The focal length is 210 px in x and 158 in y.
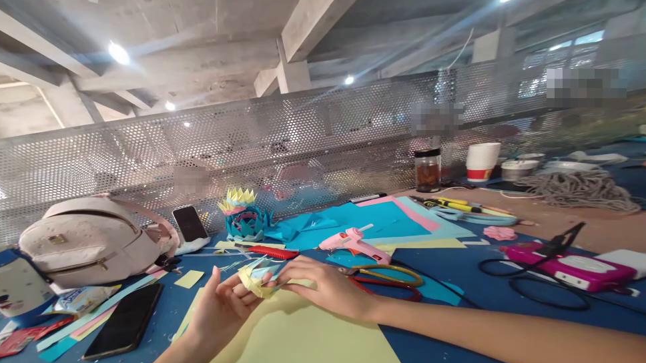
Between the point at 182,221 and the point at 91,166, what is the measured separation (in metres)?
1.241

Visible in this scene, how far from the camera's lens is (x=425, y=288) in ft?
1.223

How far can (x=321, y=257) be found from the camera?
46.5cm

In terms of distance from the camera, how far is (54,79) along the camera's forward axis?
2.206m

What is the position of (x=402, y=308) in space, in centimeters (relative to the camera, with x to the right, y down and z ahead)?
(9.4, 20.6, 27.5)

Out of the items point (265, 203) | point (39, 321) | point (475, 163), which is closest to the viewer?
point (39, 321)

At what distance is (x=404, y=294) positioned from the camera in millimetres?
356

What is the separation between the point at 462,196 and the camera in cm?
81.5

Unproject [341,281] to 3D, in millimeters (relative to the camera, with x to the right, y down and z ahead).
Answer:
(25, 179, 284)

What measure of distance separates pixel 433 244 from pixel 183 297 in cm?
54.0

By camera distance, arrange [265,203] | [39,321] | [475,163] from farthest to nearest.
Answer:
[475,163]
[265,203]
[39,321]

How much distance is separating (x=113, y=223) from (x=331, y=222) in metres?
0.561

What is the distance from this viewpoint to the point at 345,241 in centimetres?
43.4

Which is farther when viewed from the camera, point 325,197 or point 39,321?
point 325,197

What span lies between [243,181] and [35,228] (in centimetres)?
89.9

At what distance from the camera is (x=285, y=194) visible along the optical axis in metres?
0.904

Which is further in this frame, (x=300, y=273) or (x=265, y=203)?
(x=265, y=203)

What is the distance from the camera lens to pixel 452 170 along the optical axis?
1.072 meters

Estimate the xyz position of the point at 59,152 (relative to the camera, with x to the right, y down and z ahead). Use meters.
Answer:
(-2.642, -0.449, 1.474)

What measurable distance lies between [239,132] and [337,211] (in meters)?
7.872

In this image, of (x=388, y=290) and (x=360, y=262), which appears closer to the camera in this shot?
(x=388, y=290)

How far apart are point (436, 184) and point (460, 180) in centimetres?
14.7

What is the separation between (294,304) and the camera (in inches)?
12.68
